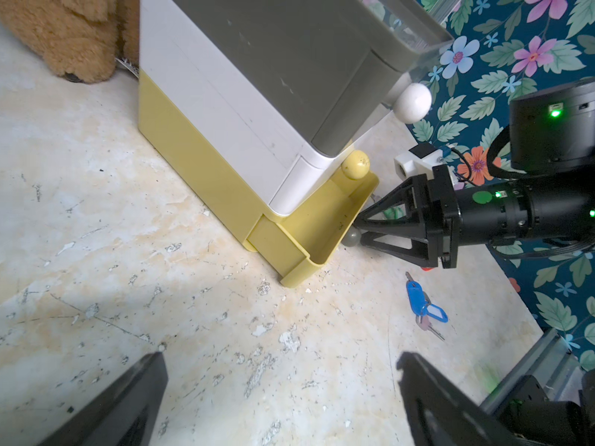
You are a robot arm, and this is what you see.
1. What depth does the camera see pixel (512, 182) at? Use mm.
around 239mm
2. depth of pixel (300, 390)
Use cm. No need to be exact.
around 23cm
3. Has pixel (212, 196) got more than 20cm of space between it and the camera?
yes
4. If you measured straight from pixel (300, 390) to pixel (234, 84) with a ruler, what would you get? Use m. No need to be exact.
around 0.25m
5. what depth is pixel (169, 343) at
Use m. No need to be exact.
around 0.20m
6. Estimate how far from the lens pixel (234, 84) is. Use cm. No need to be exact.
around 18cm
